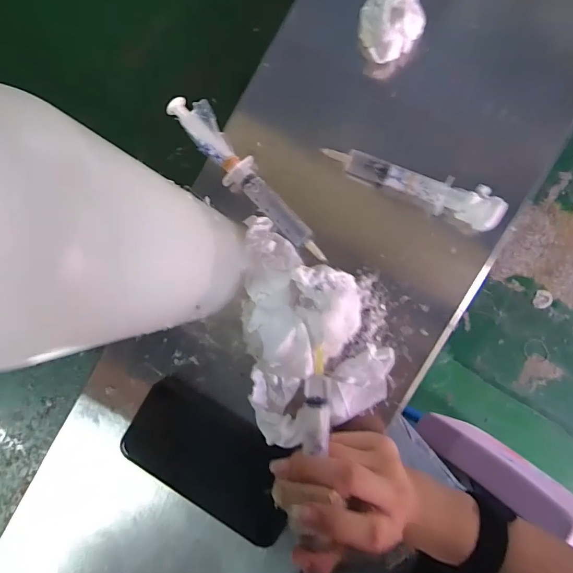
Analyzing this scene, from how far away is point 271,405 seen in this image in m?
0.317

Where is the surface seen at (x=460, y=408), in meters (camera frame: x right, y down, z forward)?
(0.442, 0.309, 1.009)

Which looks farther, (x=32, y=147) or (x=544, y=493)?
(x=544, y=493)

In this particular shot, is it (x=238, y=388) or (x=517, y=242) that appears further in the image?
(x=517, y=242)

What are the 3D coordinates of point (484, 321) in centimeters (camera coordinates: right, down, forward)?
(50.6, 9.0, 101.5)

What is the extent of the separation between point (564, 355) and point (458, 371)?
26.9 centimetres

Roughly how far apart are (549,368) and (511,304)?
18.5 cm

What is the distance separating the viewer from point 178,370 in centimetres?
33.3

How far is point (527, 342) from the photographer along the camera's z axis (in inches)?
39.69

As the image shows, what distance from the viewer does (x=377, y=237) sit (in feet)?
1.616

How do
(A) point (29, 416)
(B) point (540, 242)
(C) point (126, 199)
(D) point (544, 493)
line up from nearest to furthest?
(C) point (126, 199)
(A) point (29, 416)
(D) point (544, 493)
(B) point (540, 242)

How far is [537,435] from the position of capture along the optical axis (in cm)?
100.6

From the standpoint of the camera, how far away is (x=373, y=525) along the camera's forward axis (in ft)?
0.715

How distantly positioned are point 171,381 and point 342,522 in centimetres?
17.9

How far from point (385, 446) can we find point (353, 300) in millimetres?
106

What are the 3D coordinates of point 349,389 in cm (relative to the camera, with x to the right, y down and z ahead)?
(4.8, 7.9, 30.5)

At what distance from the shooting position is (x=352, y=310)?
28.2cm

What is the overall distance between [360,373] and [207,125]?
227 millimetres

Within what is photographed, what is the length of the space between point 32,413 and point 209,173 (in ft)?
0.927

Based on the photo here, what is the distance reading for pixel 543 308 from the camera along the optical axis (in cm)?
99.7

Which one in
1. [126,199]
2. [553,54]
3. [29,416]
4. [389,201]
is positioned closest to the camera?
[126,199]

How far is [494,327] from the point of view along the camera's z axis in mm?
1015

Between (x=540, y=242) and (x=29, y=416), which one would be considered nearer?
(x=29, y=416)
